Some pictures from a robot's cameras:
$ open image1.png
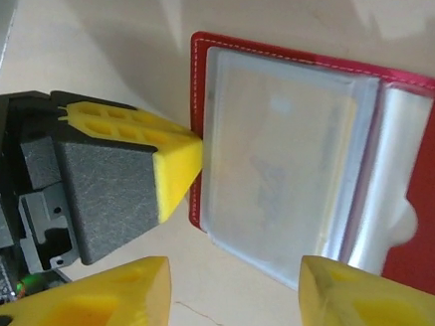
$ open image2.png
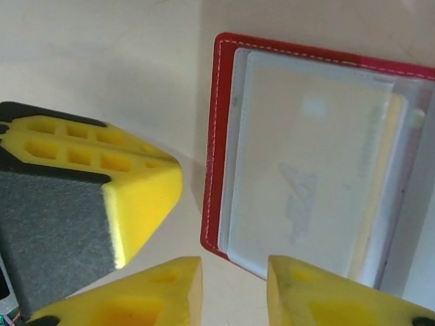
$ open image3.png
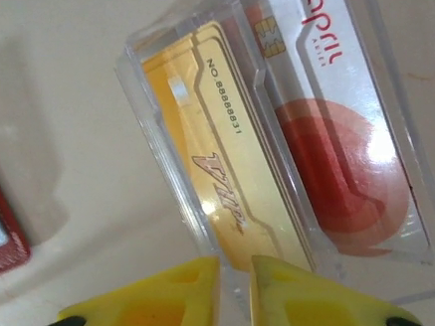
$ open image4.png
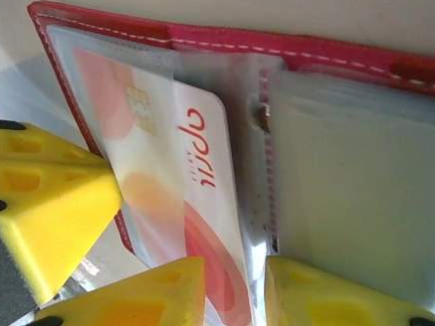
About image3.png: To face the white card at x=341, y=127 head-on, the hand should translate 30mm right and 24mm up.
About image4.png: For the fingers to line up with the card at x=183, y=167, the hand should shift 12mm left.
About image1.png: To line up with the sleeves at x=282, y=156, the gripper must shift right.
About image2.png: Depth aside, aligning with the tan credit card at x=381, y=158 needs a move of 47mm right and 10mm up.
